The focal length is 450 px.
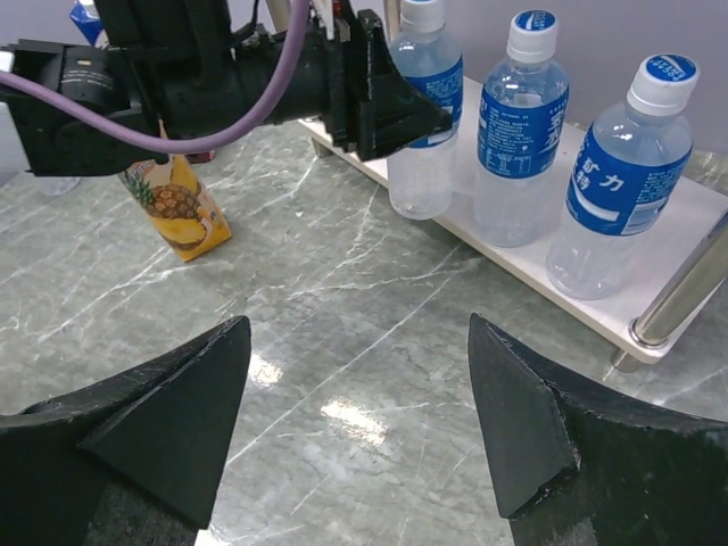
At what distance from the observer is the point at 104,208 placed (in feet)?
2.141

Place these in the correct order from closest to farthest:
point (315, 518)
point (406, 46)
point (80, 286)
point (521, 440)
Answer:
point (521, 440)
point (406, 46)
point (315, 518)
point (80, 286)

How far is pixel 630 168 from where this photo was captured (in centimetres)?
27.2

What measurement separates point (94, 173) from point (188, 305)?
273 mm

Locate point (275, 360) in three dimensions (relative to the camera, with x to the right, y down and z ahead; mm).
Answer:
(-104, 96, 481)

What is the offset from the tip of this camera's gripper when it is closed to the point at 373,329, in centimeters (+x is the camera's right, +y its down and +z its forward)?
(0.6, 4.5, 33.5)

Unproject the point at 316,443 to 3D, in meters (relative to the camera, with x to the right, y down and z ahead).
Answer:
(-0.053, 0.165, 0.427)

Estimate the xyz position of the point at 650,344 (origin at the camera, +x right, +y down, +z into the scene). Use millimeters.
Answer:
(229, 60, 366)

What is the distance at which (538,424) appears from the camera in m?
0.083

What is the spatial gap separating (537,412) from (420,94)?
287 mm

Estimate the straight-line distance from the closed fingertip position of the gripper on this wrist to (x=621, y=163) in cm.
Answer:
21.9

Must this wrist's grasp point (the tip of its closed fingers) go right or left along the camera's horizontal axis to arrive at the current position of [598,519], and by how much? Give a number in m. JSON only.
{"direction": "right", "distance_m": 0.039}

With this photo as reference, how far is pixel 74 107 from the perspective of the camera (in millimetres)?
249

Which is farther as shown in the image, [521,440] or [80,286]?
[80,286]

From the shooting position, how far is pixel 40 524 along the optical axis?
0.061 meters

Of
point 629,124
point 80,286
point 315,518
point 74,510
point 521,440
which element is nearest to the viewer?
point 74,510

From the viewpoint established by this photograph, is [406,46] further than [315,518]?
No

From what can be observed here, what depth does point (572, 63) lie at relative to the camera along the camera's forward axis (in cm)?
55.6

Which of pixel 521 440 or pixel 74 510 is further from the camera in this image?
pixel 521 440

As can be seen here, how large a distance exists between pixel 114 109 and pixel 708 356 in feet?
1.728

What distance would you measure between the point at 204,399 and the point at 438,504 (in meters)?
0.339

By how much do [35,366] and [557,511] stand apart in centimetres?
62.2

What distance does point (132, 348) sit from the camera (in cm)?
51.5

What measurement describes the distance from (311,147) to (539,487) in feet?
2.063

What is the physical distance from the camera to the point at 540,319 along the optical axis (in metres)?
0.463

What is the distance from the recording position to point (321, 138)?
22.73 inches

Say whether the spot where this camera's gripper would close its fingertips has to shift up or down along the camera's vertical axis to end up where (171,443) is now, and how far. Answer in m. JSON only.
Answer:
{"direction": "down", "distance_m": 0.017}
